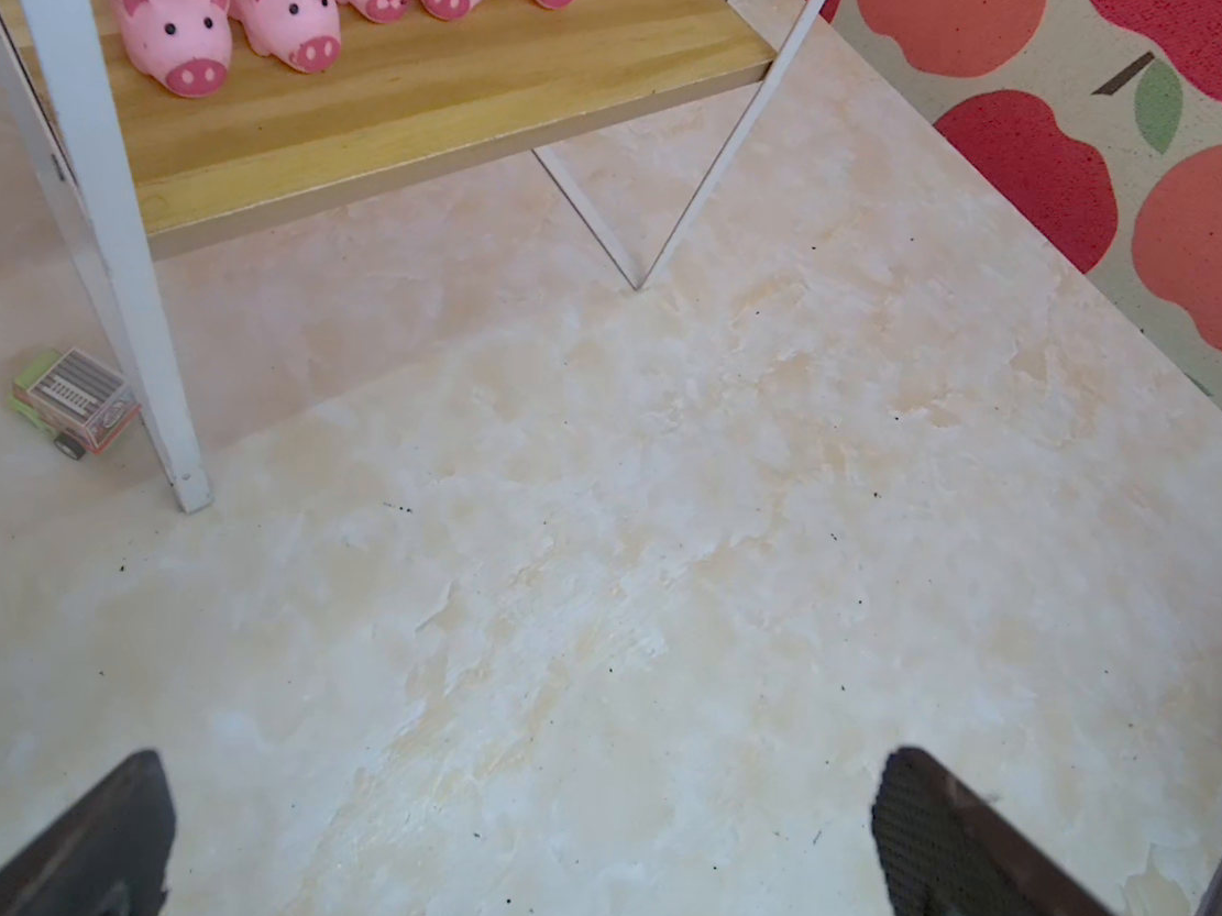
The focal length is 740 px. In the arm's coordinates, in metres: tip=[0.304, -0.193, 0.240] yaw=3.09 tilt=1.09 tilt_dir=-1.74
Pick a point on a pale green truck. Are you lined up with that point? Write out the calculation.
Pale green truck: pixel (72, 398)
Spot straight below the gripper: (379, 875)
Offset right in the picture ≈ -0.144 m
Offset up in the picture ≈ 0.152 m
Picture right, in the arm's axes = (cos(yaw), sin(yaw)) = (cos(3.09), sin(3.09)) = (-0.999, 0.052)
Picture up, in the arm's axes = (-sin(yaw), cos(yaw)) = (-0.052, -0.999)
Move = offset right × picture right + offset up × picture up = -0.144 × (-0.999, 0.052) + 0.152 × (-0.052, -0.999) = (0.136, -0.159) m
Goal = tip + move = (0.304, -0.193) + (0.136, -0.159) = (0.440, -0.352) m
Length of the move = √(0.136² + (-0.159)²) = 0.209 m
Lined up (within 0.02 m)? 0.209 ≥ 0.02, so no
